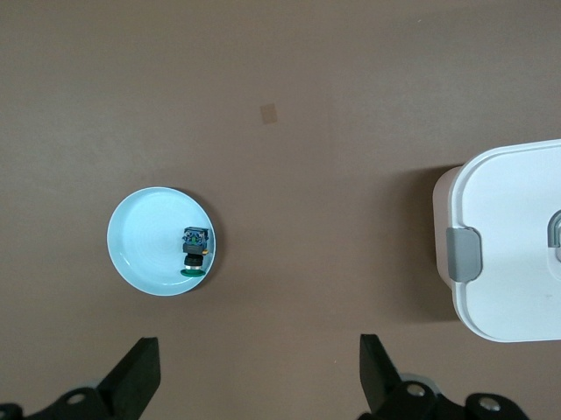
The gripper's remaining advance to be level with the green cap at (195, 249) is 14.8 in.
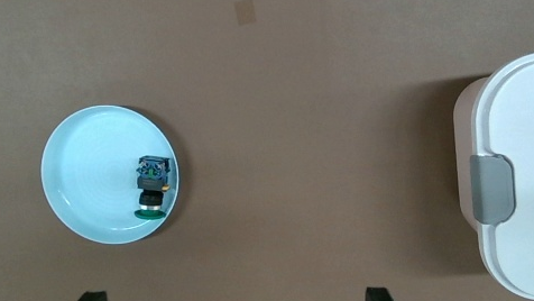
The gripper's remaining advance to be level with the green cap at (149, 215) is 15.0 in.
